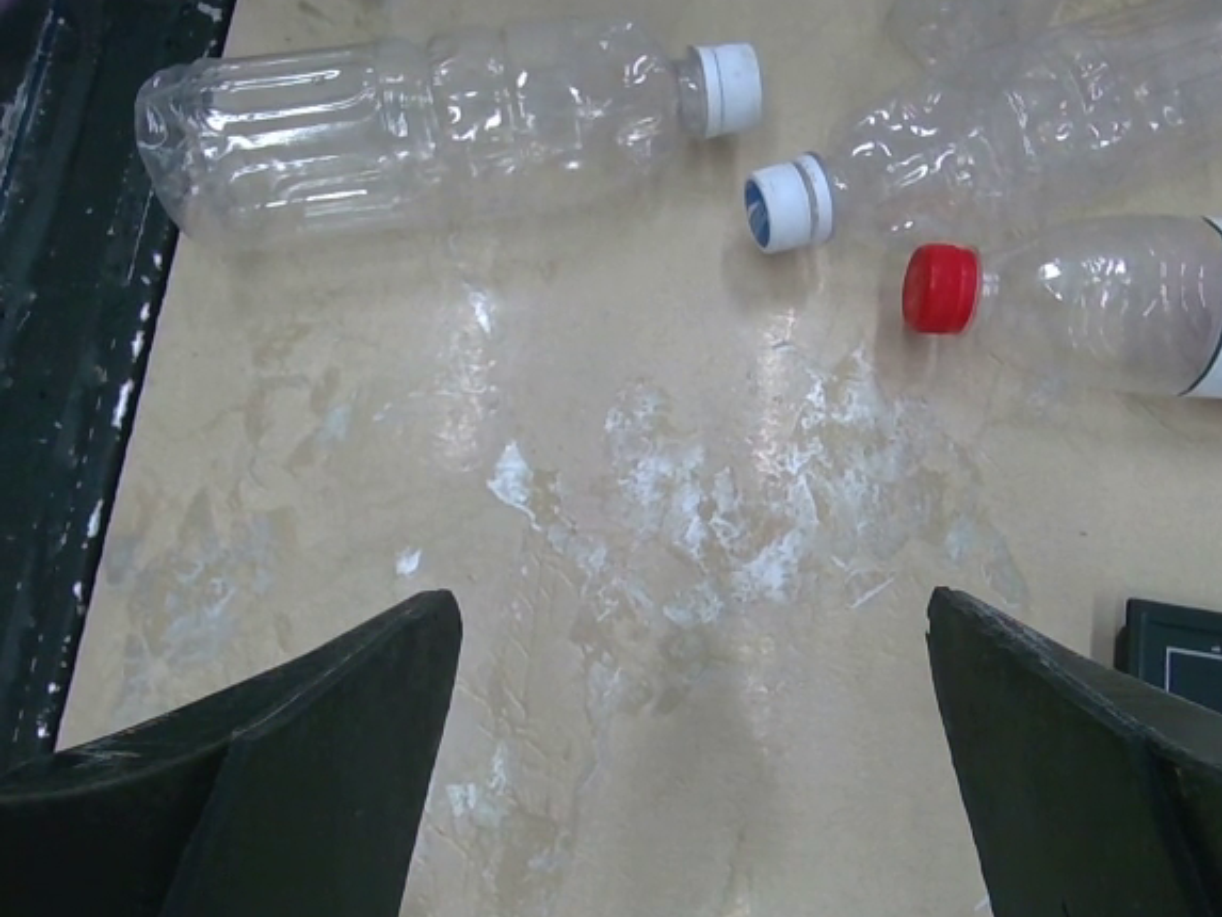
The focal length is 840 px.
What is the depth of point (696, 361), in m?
0.325
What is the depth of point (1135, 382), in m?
0.308
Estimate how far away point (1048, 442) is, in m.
0.329
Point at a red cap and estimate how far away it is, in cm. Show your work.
Pixel: (935, 299)
Edges: (935, 334), (946, 245)
Size in pixels = √((946 − 935)² + (334 − 245)²) = 90 px
True size ≈ 3.1 cm
Depth = focal length × true size / size in pixels = 840 × 3.1 / 90 = 28.9 cm
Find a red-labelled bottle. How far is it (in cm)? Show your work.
Pixel: (1174, 306)
Edges: (1131, 391), (1141, 216)
Size in pixels = √((1141 − 1131)² + (391 − 216)²) = 175 px
True size ≈ 6.2 cm
Depth = focal length × true size / size in pixels = 840 × 6.2 / 175 = 29.8 cm
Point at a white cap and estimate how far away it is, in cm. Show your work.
Pixel: (790, 199)
Edges: (747, 212), (830, 195)
Size in pixels = √((830 − 747)² + (212 − 195)²) = 85 px
True size ≈ 3.1 cm
Depth = focal length × true size / size in pixels = 840 × 3.1 / 85 = 30.6 cm
